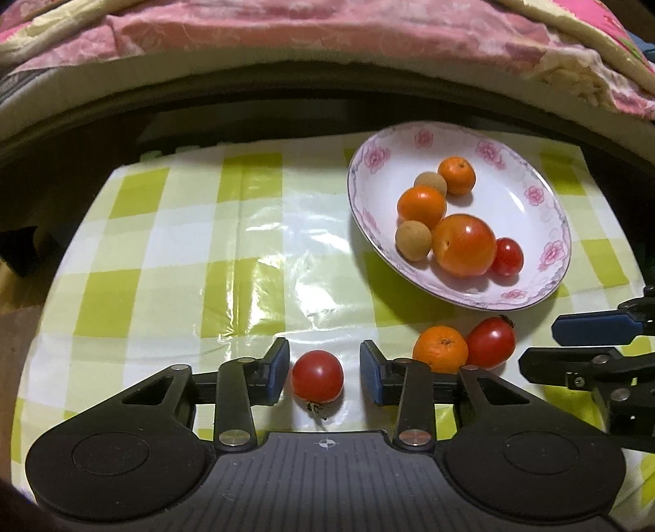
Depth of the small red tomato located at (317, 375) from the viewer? About 6.1 in.
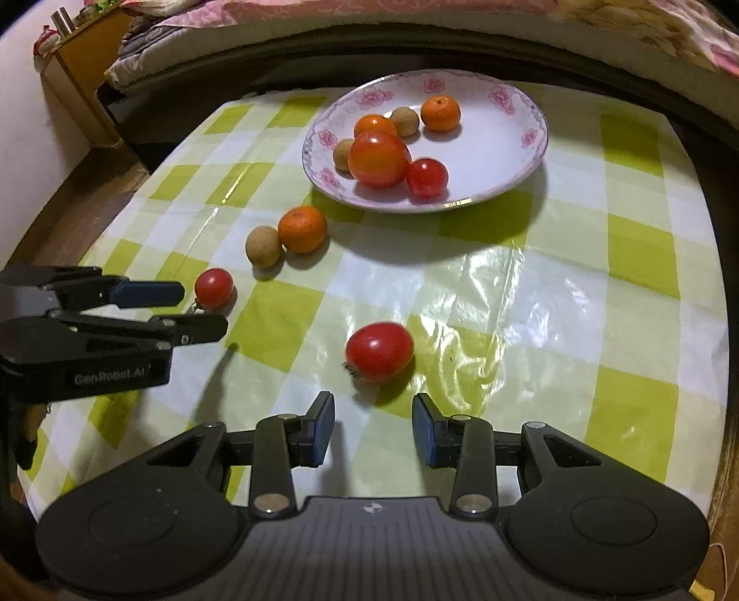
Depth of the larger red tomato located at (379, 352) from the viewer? About 6.3 in.
